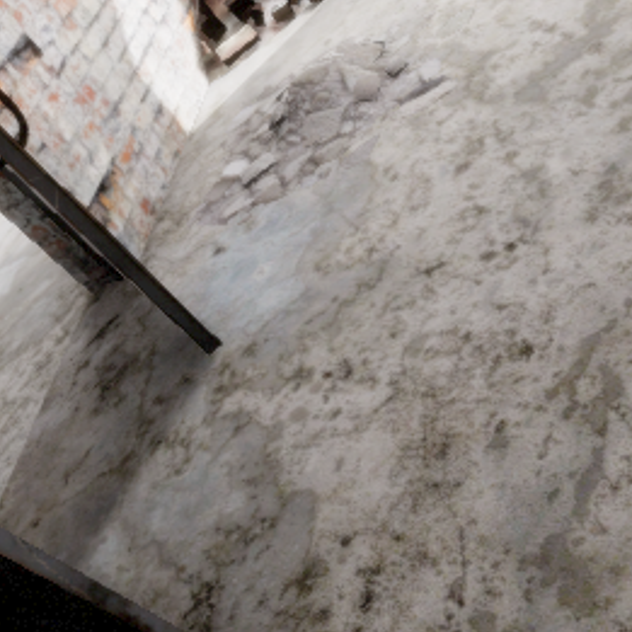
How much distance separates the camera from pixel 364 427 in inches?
90.0

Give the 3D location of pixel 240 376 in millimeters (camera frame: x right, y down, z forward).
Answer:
(-250, 239, 2900)

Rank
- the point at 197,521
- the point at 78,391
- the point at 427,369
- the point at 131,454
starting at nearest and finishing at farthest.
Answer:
the point at 427,369, the point at 197,521, the point at 131,454, the point at 78,391

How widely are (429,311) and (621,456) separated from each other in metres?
0.95

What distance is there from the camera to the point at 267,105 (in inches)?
184

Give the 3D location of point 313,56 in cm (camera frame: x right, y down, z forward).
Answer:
(5, -137, 480)

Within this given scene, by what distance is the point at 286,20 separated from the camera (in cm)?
553

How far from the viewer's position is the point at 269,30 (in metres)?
5.53

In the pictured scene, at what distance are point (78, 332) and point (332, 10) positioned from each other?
2.51 meters

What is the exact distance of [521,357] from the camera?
6.86ft

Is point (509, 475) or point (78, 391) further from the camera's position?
point (78, 391)

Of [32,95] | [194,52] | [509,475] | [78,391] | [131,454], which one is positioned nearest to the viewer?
[509,475]

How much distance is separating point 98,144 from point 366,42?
1.42 metres

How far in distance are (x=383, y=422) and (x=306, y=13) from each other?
3.83 meters

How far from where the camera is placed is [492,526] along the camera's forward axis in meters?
1.74

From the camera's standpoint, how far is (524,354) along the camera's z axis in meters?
2.09

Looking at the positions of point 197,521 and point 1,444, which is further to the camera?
point 1,444

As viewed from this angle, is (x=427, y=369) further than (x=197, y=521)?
No

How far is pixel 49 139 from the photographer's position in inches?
161

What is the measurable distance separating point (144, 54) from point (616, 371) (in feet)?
13.0

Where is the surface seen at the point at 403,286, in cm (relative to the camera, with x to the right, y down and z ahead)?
(31, -8, 268)

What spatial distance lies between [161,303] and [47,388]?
43.8 inches

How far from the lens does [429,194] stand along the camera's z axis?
118 inches
